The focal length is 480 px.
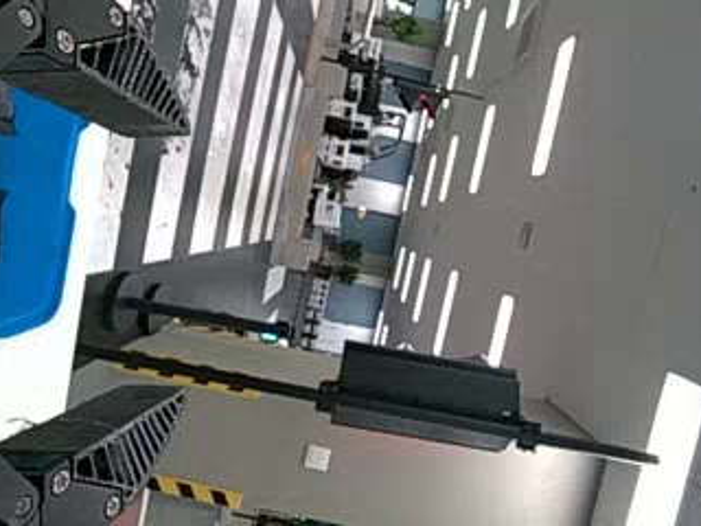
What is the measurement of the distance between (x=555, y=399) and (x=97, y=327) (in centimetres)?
289.5

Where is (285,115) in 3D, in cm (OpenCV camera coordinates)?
(-79.4, -182.4, 584.0)

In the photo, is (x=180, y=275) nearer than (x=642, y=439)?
No

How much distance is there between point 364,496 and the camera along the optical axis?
8.460ft

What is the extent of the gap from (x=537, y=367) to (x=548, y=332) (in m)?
0.290

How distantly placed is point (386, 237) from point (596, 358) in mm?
10603

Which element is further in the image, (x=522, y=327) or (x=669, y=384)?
(x=522, y=327)

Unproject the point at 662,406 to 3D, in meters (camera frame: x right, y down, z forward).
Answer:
(1.454, 0.670, 2.170)

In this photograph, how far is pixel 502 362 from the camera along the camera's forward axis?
4.421 m

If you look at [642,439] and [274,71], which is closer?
[642,439]

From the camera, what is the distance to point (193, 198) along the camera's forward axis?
3.241 metres

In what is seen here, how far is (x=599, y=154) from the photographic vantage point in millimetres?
3402

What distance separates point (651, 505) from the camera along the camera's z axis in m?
2.098

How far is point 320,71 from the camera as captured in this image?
22.227 feet

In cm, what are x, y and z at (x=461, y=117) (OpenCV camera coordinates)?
(205.9, -271.5, 876.8)

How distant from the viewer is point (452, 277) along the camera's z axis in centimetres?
706.9

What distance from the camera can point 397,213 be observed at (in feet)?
43.703

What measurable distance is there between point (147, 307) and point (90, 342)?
323 mm

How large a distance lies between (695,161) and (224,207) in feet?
10.762

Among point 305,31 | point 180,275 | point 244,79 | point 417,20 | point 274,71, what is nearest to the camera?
point 180,275

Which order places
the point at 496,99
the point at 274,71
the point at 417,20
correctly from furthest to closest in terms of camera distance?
the point at 417,20 > the point at 496,99 > the point at 274,71

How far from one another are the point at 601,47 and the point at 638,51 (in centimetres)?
65.7

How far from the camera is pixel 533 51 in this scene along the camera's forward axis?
5552mm
